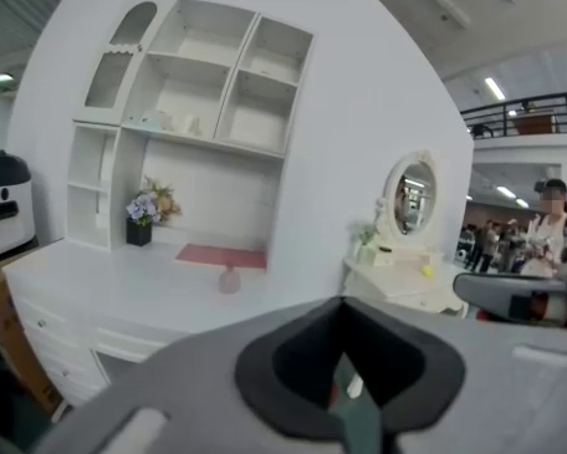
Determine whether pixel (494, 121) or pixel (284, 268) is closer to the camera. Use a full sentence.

Of pixel (494, 121) and pixel (284, 268), the shallower in depth is pixel (284, 268).

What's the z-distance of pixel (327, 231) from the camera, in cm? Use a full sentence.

Measured from the camera, pixel (327, 231) is 108.9 cm away.

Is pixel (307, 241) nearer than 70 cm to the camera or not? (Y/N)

N

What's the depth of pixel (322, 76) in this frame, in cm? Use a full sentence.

The distance from the camera to pixel (322, 76) is 84.7 cm.

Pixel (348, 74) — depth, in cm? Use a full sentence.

Along the camera's viewing axis, pixel (348, 74) is 86.0 cm out.

